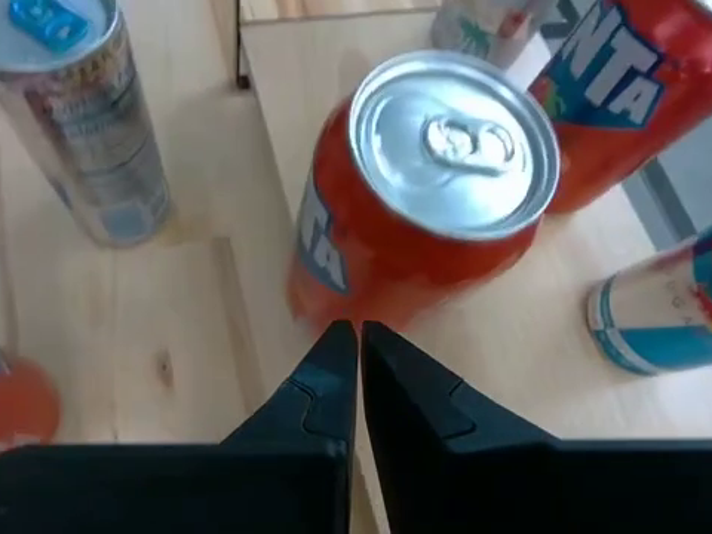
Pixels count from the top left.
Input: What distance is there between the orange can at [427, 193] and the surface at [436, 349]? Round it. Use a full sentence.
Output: The Euclidean distance from the orange can at [427, 193] to the surface at [436, 349] measures 13 centimetres.
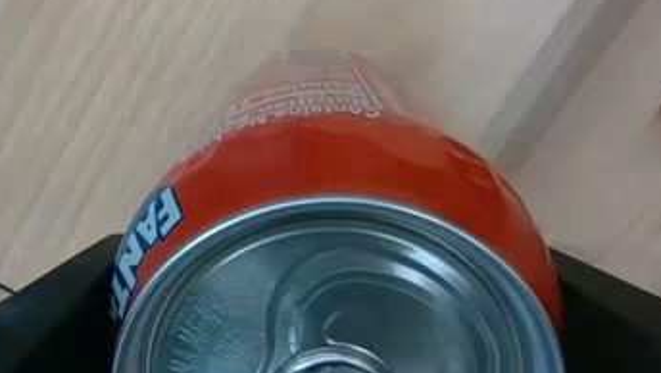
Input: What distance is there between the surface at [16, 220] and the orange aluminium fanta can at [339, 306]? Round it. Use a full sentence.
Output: The Euclidean distance from the surface at [16, 220] to the orange aluminium fanta can at [339, 306] measures 17 centimetres.
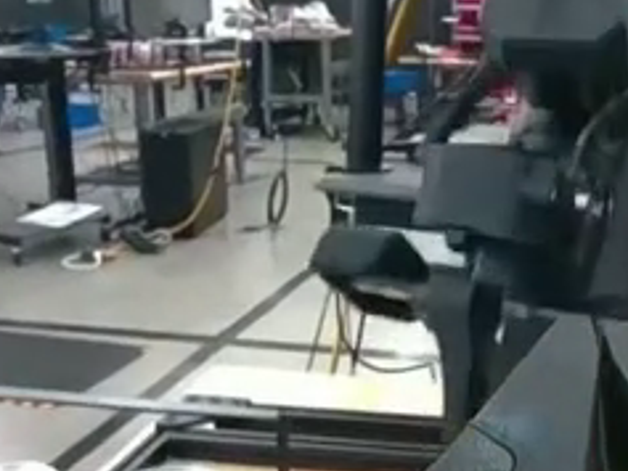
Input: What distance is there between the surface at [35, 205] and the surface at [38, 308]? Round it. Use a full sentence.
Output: The Euclidean distance from the surface at [35, 205] to the surface at [38, 308] measures 122 centimetres.
